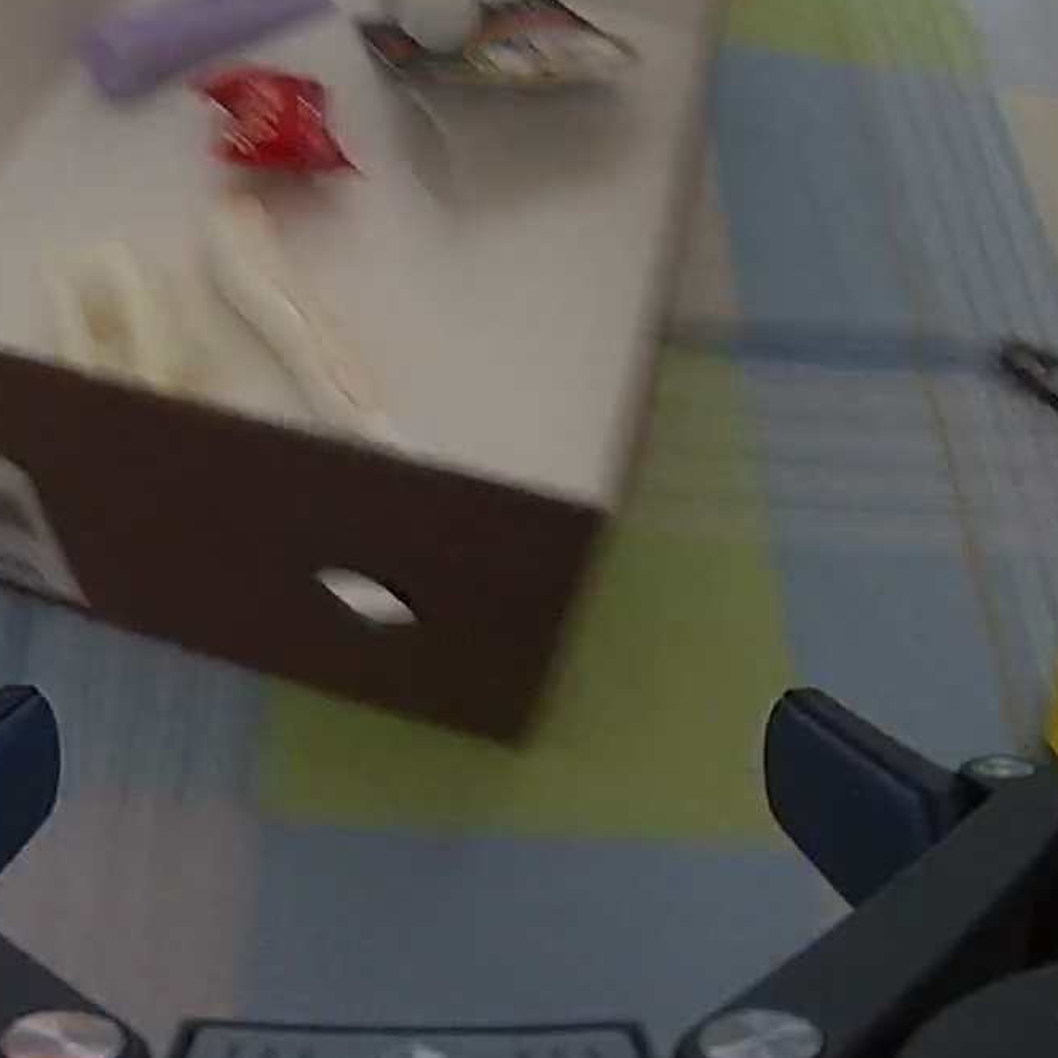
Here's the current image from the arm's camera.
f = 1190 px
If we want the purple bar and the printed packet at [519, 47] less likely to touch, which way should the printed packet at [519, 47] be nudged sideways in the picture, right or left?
Right
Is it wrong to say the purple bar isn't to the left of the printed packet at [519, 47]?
Yes
